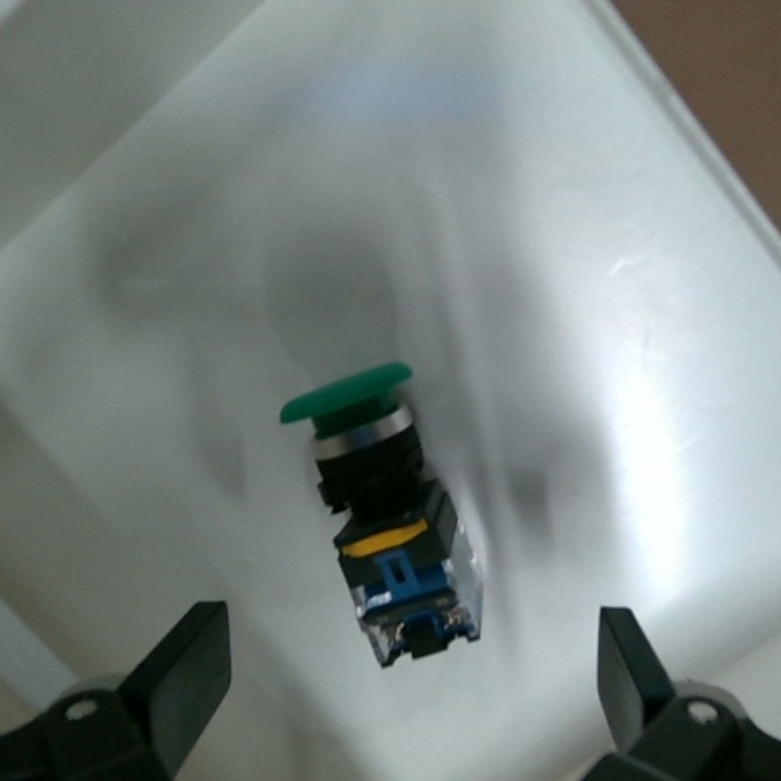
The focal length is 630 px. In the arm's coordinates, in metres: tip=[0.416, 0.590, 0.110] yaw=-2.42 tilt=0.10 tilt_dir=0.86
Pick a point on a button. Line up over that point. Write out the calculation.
Button: at (381, 511)
Where the gripper would land: (422, 612)
Error right in the image ~ -0.012 m
Error up in the image ~ 0.026 m
Image right, in the arm's axes = (cos(yaw), sin(yaw)) = (cos(-2.42), sin(-2.42)) = (-0.751, -0.661)
Image up, in the arm's axes = (-sin(yaw), cos(yaw)) = (0.661, -0.751)
Move = error right * image right + error up * image up = -0.012 * (-0.751, -0.661) + 0.026 * (0.661, -0.751) = (0.026, -0.012) m
New position = tip + move = (0.416, 0.590) + (0.026, -0.012) = (0.442, 0.578) m
Length of the move = sqrt(0.026**2 + (-0.012)**2) = 0.029 m
Lined up already (within 0.02 m)? 0.029 >= 0.02, so no
